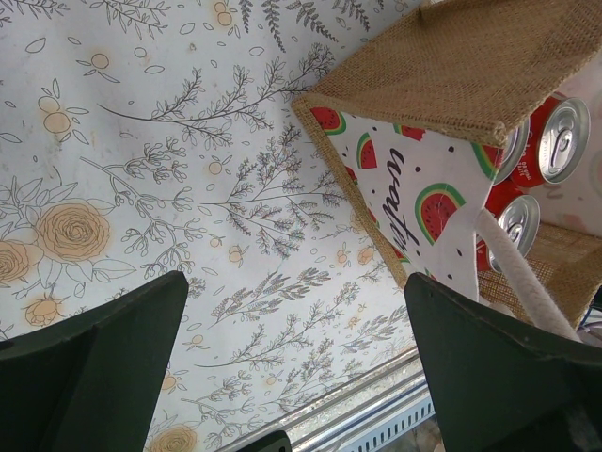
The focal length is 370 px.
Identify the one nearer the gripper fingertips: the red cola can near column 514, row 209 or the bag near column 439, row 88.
The bag
